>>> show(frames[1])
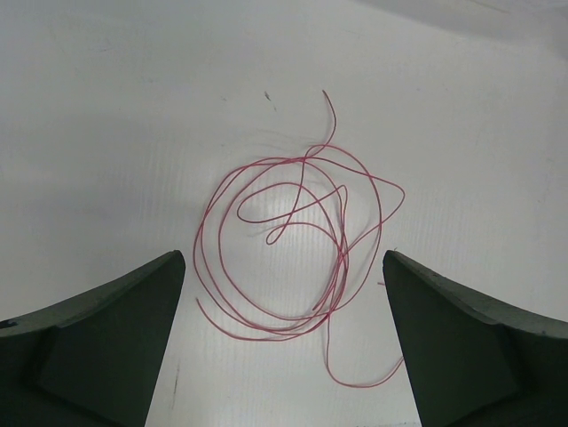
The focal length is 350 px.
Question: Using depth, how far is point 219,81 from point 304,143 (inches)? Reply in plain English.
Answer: 3.1 in

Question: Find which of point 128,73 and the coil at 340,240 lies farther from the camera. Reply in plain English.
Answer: the coil at 340,240

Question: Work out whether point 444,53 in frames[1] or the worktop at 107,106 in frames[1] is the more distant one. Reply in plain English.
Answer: Point 444,53 in frames[1], by depth.

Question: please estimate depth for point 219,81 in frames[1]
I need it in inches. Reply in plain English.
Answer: Its depth is about 10.1 in.

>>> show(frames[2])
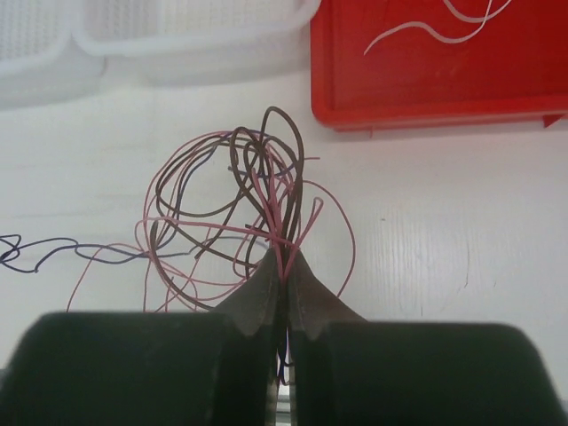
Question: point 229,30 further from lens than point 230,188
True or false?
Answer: False

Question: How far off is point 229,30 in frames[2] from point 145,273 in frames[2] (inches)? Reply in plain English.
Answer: approx 11.6 in

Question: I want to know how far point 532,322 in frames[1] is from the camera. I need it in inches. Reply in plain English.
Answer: The camera is 2.8 in from point 532,322 in frames[1].

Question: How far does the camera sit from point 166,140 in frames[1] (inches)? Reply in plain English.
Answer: Somewhere near 9.8 in.

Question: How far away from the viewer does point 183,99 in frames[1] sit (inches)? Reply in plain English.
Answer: I'd say 9.9 in.

